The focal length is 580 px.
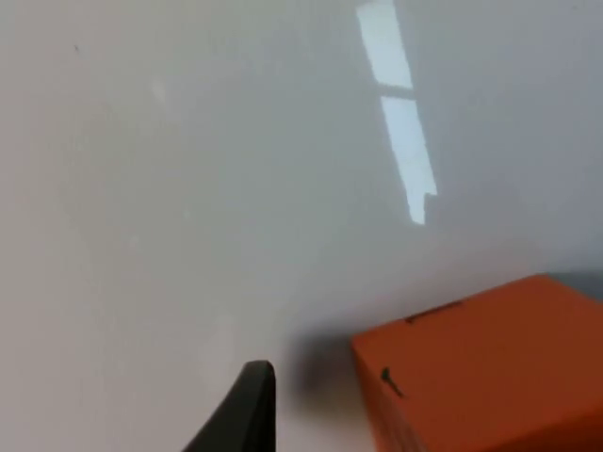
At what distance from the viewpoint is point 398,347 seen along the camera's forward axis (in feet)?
0.429

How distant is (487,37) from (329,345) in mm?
84

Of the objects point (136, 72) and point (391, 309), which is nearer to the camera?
point (136, 72)

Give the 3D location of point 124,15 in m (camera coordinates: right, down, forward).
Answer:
(-0.038, -0.046, 0.122)

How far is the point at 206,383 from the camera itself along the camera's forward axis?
0.467 ft

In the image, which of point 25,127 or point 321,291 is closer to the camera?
point 25,127

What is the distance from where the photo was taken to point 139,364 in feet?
0.452

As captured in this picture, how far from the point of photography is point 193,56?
0.126 meters

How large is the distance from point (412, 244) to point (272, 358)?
0.149 feet

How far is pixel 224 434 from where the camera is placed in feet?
0.272

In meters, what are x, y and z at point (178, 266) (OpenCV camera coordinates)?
(-0.029, 0.007, 0.135)

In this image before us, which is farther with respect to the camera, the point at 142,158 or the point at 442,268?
the point at 442,268

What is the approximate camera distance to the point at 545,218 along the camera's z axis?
0.502 ft

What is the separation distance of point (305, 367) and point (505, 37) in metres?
0.095

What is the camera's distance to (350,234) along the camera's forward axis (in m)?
0.142

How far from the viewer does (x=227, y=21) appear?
126 millimetres

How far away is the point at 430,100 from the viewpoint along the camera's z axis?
140mm

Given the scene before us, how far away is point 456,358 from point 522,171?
5.6 cm

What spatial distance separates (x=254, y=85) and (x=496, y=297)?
0.077 m

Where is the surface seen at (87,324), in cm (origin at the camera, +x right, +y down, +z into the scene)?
(-5.0, 2.0, 13.3)

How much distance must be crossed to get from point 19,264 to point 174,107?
1.90 inches
